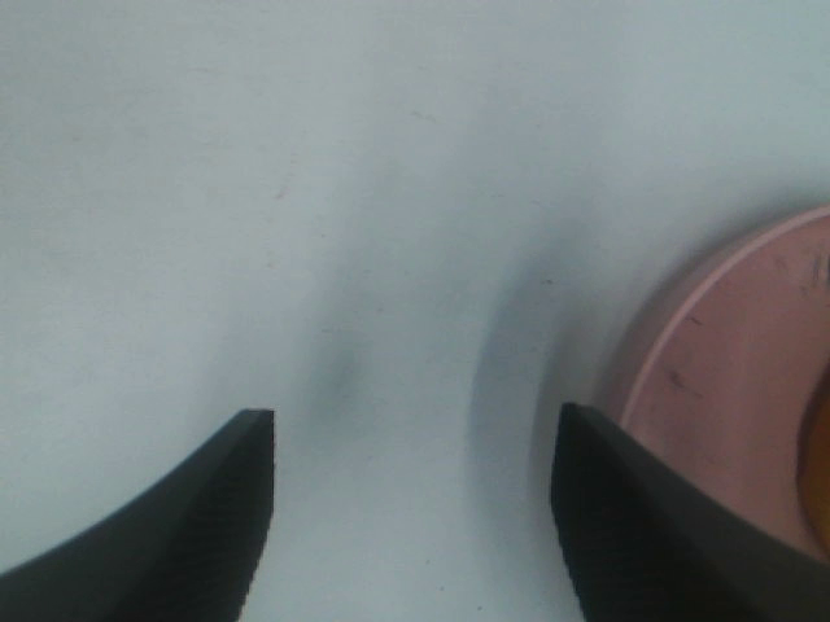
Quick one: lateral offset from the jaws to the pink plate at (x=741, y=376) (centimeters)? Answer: Close to 11.9 cm to the right.
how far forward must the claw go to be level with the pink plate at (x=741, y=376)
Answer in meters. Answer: I'd say 0.103 m.
